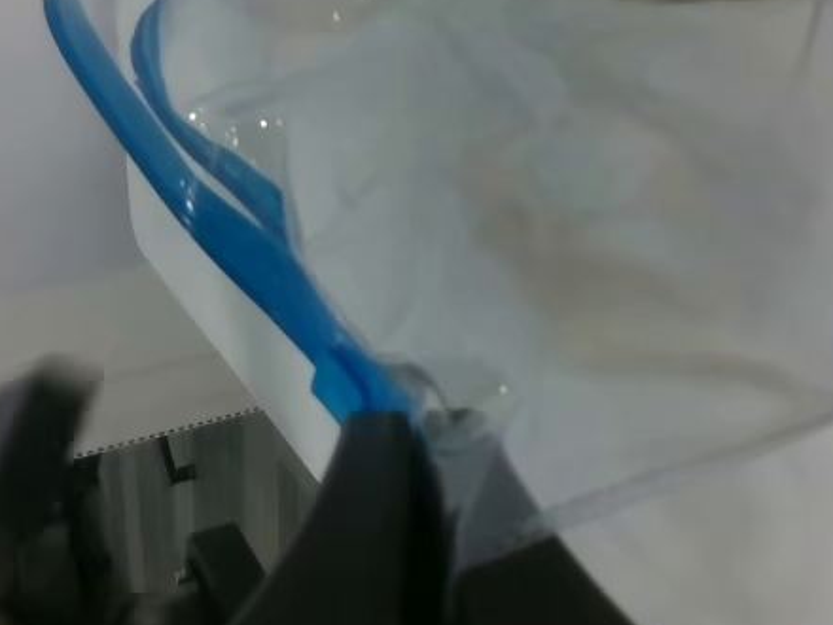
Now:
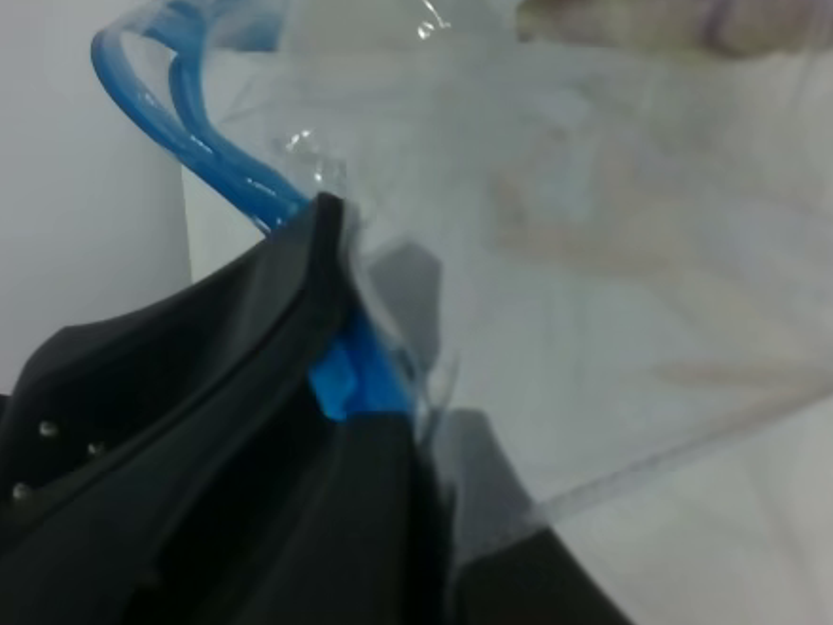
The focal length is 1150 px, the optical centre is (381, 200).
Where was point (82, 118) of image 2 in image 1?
[13, 28]
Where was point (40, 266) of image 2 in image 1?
out of view
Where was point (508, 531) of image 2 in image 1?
on the gripper
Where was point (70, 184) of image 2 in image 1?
[0, 97]
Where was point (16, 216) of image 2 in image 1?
out of view
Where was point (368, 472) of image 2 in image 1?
on the gripper
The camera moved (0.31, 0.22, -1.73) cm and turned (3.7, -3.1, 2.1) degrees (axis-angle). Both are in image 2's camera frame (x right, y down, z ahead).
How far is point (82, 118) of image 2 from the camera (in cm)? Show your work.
Match in image 1: (13, 28)
Lens distortion: small
Without the rotation = (13, 28) rotated by (-3.7, 3.1, -2.1) degrees = (78, 118)
Disparity in x = 78 - 82 = -4 px, too small to triangulate
Depth by eye ≈ 86.1 cm
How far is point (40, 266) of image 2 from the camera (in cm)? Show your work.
Match in image 1: out of view, so can't triangulate
Depth by eye ≈ 89.0 cm
